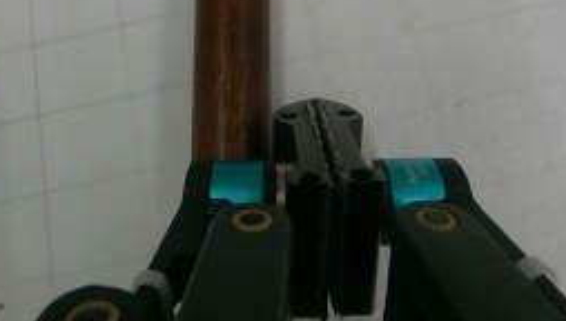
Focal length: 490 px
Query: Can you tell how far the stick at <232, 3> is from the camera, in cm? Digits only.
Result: 11.1
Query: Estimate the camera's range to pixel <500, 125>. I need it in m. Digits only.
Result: 0.113
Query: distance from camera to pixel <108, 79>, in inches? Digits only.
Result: 4.7
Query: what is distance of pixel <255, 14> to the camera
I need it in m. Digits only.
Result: 0.112
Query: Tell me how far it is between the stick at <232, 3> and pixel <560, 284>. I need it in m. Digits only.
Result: 0.094
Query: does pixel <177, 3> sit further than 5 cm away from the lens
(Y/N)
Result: Y
